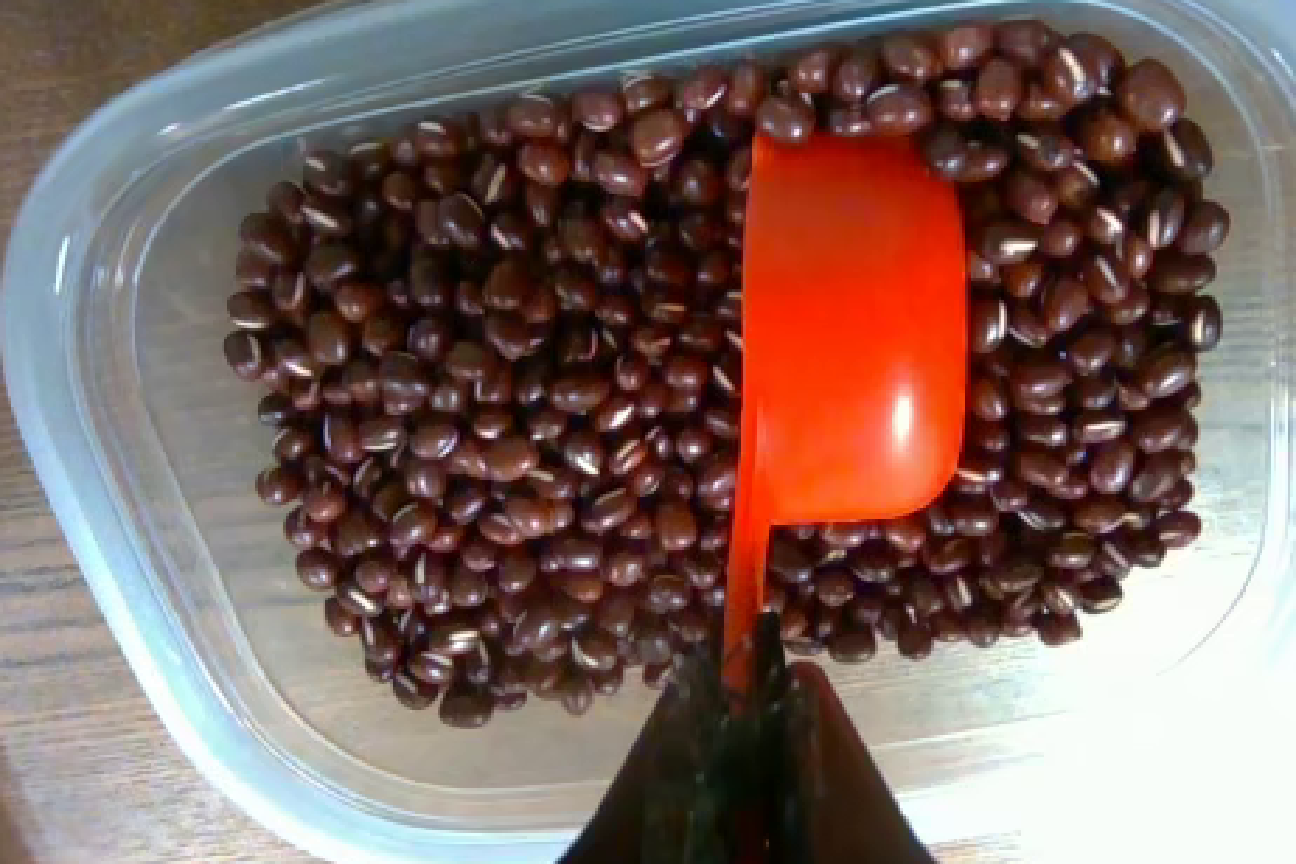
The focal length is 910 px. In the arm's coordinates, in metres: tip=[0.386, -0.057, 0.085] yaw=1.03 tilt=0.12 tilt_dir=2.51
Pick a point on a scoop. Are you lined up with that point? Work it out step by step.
Scoop: pixel (851, 228)
Where the gripper would land: (763, 548)
Error right in the image ≈ 0.011 m
Error up in the image ≈ 0.044 m
Image right, in the arm's axes = (cos(yaw), sin(yaw)) = (cos(1.03), sin(1.03)) = (0.515, 0.857)
Image up, in the arm's axes = (-sin(yaw), cos(yaw)) = (-0.857, 0.515)
Move = error right * image right + error up * image up = 0.011 * (0.515, 0.857) + 0.044 * (-0.857, 0.515) = (-0.032, 0.032) m
New position = tip + move = (0.386, -0.057) + (-0.032, 0.032) = (0.354, -0.025) m
Distance to move = sqrt((-0.032)^2 + 0.032^2) = 0.045 m
Lined up (within 0.02 m)? 0.045 >= 0.02, so no
